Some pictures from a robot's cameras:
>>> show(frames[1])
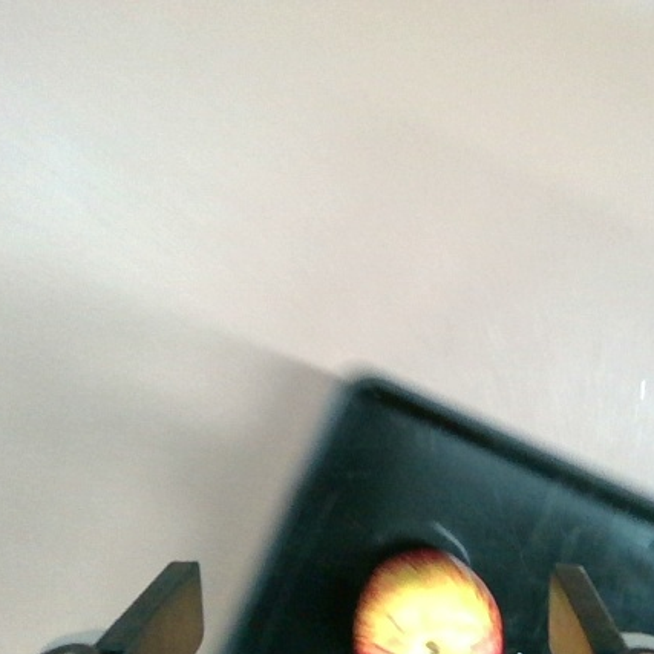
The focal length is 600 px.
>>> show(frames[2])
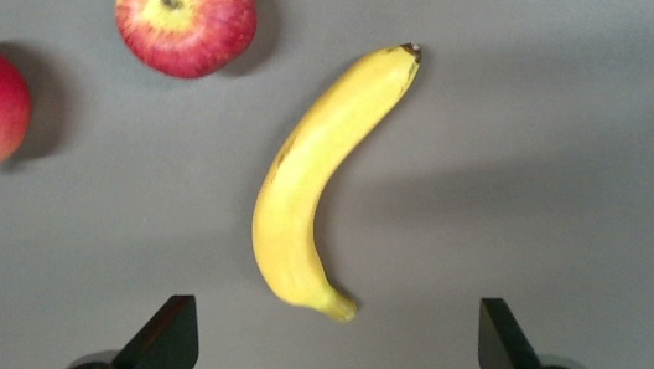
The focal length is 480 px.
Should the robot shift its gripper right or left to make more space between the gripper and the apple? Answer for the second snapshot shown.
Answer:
Right
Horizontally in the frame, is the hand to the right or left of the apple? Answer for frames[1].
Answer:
Left
